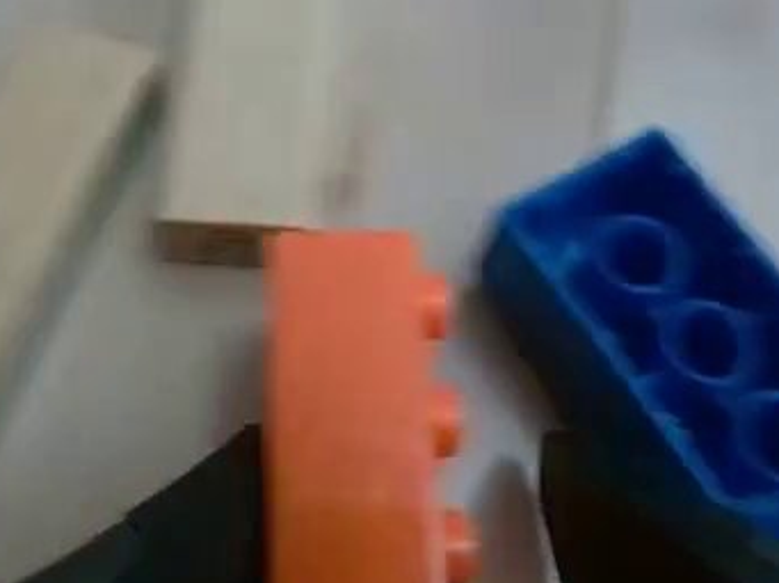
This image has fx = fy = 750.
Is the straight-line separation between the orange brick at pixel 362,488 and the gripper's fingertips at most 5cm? yes
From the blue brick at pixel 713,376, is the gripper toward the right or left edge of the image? left
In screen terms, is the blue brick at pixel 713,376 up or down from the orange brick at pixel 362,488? up
